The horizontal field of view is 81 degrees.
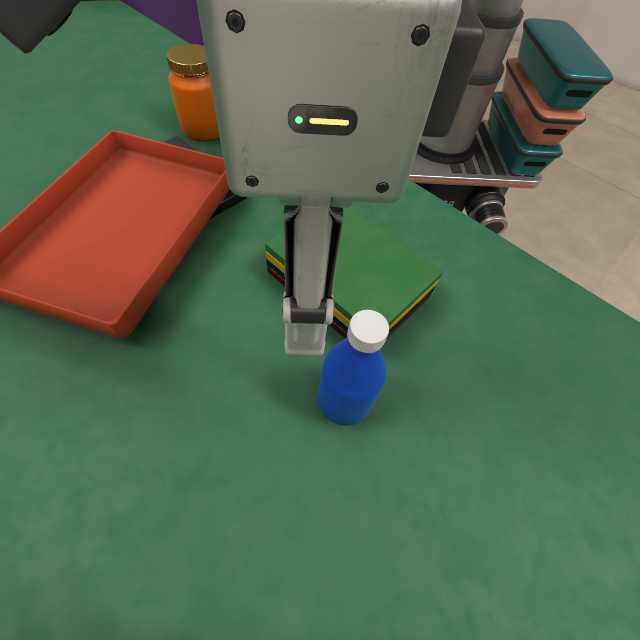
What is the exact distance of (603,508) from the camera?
371 mm

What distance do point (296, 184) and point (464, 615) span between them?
381 millimetres

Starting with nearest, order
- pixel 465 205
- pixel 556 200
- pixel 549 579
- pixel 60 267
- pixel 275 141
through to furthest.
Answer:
pixel 275 141
pixel 549 579
pixel 60 267
pixel 465 205
pixel 556 200

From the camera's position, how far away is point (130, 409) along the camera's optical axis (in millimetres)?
393

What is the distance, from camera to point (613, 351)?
0.471 meters

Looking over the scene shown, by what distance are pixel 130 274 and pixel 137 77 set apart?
53.3 cm

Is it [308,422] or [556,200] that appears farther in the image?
[556,200]

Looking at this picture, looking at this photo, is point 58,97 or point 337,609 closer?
point 337,609

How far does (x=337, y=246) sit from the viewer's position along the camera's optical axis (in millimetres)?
161

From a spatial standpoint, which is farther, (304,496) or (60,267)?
(60,267)

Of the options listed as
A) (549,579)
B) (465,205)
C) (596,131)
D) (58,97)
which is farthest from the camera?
(596,131)

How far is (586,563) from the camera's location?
0.345 m

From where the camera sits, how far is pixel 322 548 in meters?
0.337

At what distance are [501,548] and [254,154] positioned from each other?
40.1 centimetres

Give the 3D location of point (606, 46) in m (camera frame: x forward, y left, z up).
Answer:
(2.550, -1.968, 1.879)

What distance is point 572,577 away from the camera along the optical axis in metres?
0.338

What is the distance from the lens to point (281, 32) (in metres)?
0.085

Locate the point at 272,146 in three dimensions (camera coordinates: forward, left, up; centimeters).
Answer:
(10.8, 1.4, 5.1)

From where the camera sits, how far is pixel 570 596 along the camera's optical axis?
1.084 ft

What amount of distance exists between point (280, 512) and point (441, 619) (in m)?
0.162

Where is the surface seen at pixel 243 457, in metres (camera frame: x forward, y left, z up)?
(0.374, 0.077, -0.139)

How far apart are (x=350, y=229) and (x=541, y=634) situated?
1.450 ft

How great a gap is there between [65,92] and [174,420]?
2.294ft
